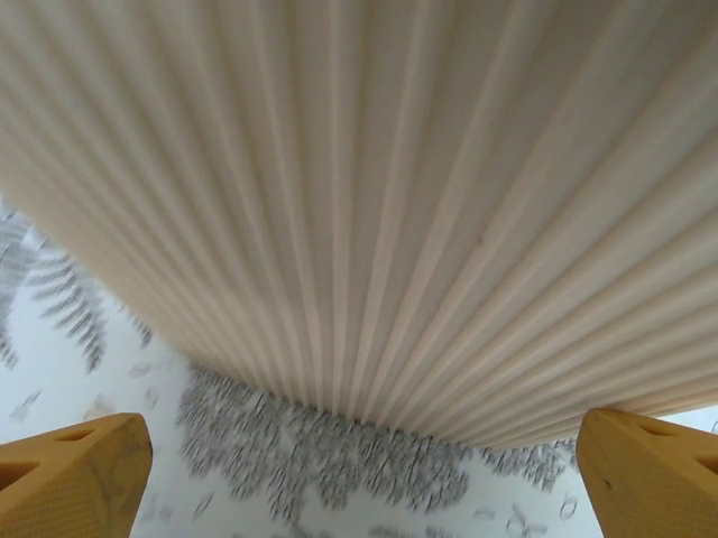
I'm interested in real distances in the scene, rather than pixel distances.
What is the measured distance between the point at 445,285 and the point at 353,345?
0.038 m

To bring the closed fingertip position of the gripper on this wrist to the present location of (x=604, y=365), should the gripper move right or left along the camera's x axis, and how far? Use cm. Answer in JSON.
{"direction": "right", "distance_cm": 4.3}

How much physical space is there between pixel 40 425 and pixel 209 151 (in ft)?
0.482

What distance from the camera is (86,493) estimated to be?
75 mm

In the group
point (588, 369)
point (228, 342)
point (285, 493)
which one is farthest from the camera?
point (285, 493)

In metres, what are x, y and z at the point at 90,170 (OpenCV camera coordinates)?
(-0.042, -0.016, 0.069)

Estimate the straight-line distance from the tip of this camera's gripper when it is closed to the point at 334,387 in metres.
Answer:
0.039

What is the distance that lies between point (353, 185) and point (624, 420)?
0.227ft

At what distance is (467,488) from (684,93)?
14.4cm

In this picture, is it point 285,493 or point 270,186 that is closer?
point 270,186

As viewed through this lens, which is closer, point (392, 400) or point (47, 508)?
point (47, 508)

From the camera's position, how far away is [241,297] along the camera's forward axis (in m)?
0.095

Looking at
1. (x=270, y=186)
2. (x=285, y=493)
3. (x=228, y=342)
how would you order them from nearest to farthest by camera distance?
(x=270, y=186), (x=228, y=342), (x=285, y=493)

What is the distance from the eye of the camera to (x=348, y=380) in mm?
123

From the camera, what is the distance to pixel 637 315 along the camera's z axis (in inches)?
2.51

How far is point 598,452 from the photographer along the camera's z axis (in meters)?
0.086

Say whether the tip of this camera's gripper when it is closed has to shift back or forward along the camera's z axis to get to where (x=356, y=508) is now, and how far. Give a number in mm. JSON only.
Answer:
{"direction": "forward", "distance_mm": 51}

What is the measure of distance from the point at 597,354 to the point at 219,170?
6.9cm

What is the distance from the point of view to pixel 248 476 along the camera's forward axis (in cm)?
14.7

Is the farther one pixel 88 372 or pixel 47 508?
pixel 88 372

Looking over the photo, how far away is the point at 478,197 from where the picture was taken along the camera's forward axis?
0.052 m

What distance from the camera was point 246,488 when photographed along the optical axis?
14.6 centimetres

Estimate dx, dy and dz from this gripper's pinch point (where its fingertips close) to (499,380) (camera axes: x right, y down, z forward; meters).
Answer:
(0.030, -0.010, 0.003)

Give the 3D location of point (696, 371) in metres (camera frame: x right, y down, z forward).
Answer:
(0.056, 0.017, 0.072)

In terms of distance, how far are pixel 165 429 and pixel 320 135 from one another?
14.0 centimetres

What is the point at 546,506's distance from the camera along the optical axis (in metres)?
0.149

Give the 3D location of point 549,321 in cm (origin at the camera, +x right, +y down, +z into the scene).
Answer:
(3.2, 0.8, 7.1)
